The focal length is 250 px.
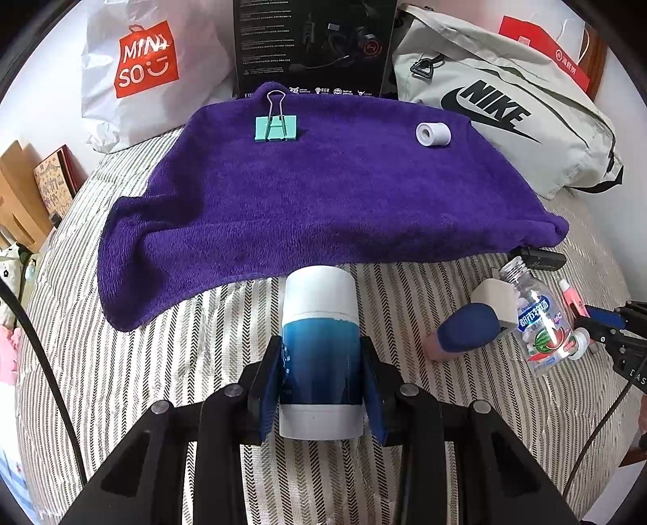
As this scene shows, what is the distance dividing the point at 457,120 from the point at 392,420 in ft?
1.106

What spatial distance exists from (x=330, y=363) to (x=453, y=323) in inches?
2.38

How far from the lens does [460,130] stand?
0.233 meters

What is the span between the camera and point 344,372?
0.299ft

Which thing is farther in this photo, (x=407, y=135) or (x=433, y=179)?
(x=407, y=135)

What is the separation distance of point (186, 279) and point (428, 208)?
0.181 m

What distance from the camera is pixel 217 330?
0.128m

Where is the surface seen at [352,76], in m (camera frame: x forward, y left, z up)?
(0.264, -0.045, 0.290)

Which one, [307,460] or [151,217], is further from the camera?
[151,217]

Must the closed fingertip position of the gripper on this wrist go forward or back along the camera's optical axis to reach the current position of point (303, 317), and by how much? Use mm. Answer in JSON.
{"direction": "back", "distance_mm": 31}

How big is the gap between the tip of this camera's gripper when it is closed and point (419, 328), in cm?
5.9

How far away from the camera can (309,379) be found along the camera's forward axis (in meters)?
0.089

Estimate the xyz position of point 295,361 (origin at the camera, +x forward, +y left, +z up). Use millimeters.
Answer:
(93, 10, -32)

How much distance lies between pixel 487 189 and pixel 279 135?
0.221 metres

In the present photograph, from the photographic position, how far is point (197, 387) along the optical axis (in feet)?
0.365

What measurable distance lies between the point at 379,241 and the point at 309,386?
8.5 cm

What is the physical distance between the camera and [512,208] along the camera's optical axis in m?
0.188

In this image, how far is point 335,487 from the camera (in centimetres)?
8.9

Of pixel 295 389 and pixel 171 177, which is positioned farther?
pixel 171 177

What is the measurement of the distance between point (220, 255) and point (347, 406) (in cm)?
9.6

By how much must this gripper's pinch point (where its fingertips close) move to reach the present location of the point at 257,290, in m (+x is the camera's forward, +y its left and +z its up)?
(0.012, 0.036, 0.029)

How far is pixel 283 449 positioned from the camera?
99 mm

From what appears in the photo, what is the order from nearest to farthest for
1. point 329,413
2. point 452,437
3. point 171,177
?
point 452,437 → point 329,413 → point 171,177

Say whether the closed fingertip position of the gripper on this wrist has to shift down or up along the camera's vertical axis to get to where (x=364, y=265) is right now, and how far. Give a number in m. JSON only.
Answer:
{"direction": "up", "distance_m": 0.044}

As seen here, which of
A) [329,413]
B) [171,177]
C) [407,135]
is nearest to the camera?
[329,413]

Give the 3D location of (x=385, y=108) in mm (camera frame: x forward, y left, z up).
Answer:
(236, -78, 204)

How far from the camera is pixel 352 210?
172 mm
